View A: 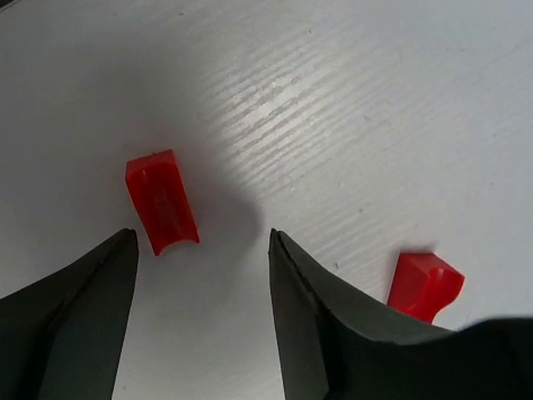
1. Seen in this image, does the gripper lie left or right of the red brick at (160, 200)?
Right
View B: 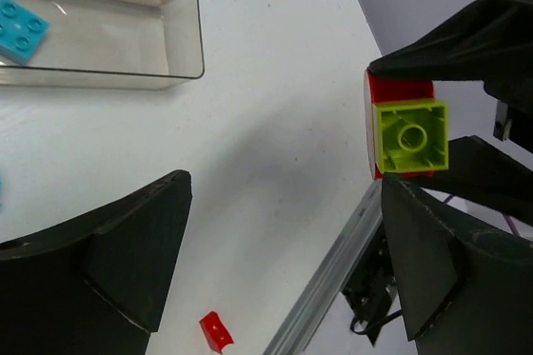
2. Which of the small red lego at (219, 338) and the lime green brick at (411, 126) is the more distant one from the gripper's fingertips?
The small red lego
